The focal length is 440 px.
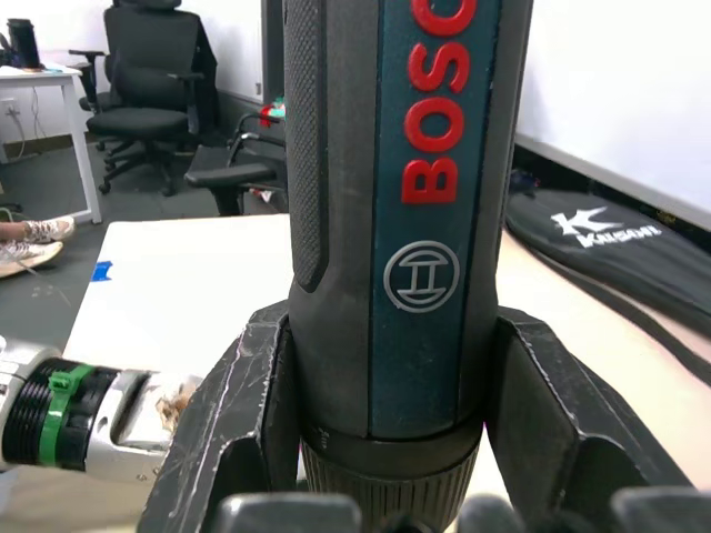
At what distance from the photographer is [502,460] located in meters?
0.08

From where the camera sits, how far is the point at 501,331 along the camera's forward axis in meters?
0.08

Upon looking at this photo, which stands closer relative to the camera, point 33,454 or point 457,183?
point 457,183

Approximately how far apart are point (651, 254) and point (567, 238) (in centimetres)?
10.1

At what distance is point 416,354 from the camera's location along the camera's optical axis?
7.0 cm

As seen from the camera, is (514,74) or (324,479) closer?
(514,74)

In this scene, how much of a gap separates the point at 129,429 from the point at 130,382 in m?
0.03

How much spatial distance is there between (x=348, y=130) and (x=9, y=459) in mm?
272

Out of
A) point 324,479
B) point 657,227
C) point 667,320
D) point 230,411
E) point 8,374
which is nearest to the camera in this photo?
point 230,411

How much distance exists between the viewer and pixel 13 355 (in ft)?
0.75

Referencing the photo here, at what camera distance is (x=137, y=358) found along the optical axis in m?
0.37

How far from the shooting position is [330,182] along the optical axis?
2.47 inches

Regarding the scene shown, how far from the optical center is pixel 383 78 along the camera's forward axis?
2.28 inches

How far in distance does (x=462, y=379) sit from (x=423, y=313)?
0.02m

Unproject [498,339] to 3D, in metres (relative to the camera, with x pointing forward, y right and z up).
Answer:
(0.080, 0.026, -0.015)

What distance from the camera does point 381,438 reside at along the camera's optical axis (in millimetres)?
75

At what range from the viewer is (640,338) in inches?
17.53

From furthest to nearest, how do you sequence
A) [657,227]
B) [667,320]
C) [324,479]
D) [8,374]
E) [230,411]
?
1. [657,227]
2. [667,320]
3. [8,374]
4. [324,479]
5. [230,411]

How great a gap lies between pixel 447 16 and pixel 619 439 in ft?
0.20

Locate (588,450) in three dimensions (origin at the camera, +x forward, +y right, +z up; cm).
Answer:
(5.7, 3.1, -2.5)

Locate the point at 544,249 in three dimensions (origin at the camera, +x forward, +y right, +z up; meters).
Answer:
(0.588, 0.256, 0.015)
